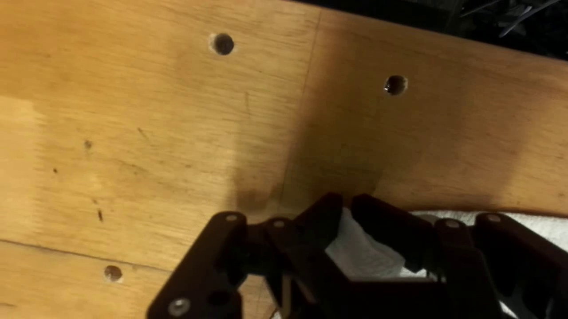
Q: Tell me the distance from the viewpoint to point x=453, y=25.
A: approx. 15.0 cm
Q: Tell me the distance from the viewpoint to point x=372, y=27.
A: approx. 14.6 cm
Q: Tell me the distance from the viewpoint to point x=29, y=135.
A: approx. 15.9 cm
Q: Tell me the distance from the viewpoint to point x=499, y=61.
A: approx. 14.8 cm
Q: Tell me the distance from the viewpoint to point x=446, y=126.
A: approx. 15.4 cm
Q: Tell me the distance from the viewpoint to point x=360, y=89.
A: approx. 15.1 cm
